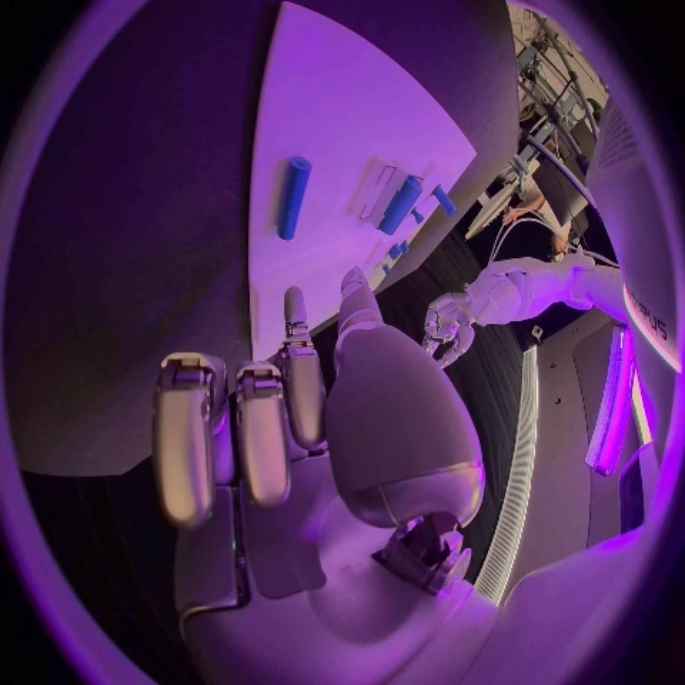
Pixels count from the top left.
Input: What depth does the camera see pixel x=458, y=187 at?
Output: That's 32.5 cm.
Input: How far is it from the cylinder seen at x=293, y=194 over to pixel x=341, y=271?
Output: About 19.3 cm.
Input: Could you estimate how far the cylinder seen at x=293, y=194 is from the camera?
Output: It's roughly 10.6 cm from the lens.
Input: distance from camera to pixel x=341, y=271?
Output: It's roughly 29.5 cm from the lens.
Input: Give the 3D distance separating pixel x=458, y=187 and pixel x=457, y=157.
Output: It's about 14.6 cm.
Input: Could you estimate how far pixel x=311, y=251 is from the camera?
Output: Looks like 20.0 cm.
